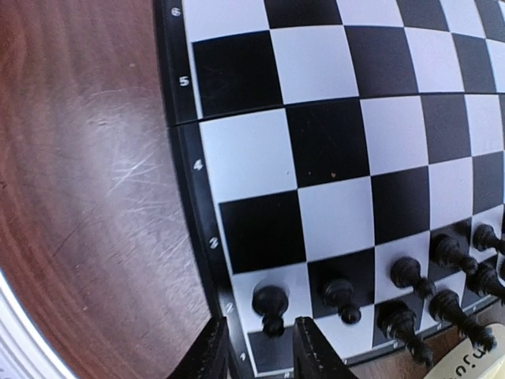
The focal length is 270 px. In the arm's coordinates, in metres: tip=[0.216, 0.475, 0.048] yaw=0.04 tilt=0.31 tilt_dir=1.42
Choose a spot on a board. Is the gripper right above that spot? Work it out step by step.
Board: pixel (335, 125)
Spot straight below the gripper: (259, 319)
Gap right in the picture: about 0.031 m
Gap up in the picture: about 0.077 m
Picture right, in the arm's axes = (cos(yaw), sin(yaw)) = (cos(0.04), sin(0.04)) = (0.999, 0.040)
Picture up, in the arm's axes = (-sin(yaw), cos(yaw)) = (-0.040, 0.999)
Move = gap right * picture right + gap up * picture up = 0.031 * (0.999, 0.040) + 0.077 * (-0.040, 0.999) = (0.028, 0.078) m
Goal = tip + move = (0.216, 0.475) + (0.028, 0.078) = (0.244, 0.553) m
Length of the move = sqrt(0.028^2 + 0.078^2) = 0.083 m
Lined up (within 0.02 m)? 0.083 >= 0.02, so no
